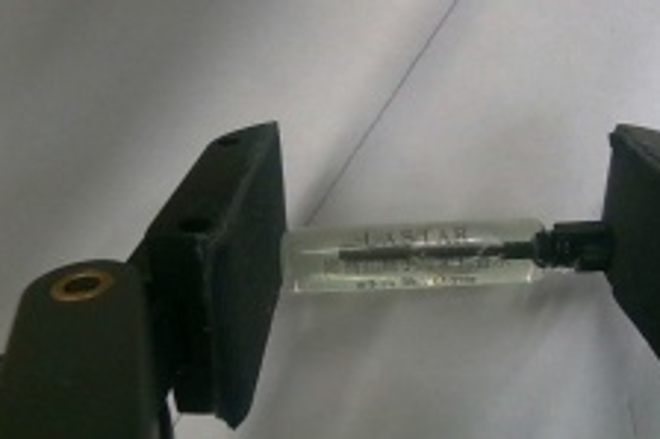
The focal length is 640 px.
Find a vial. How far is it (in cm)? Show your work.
Pixel: (419, 254)
Edges: (283, 262), (536, 250)
Size in the image = √((536 − 283)² + (262 − 250)²) = 253 px
True size ≈ 3.9 cm
Distance from the camera = focal length × true size / size in the image = 640 × 3.9 / 253 = 9.9 cm
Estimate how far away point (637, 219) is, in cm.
9.5
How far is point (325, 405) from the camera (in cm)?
11.0
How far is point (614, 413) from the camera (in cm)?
11.1
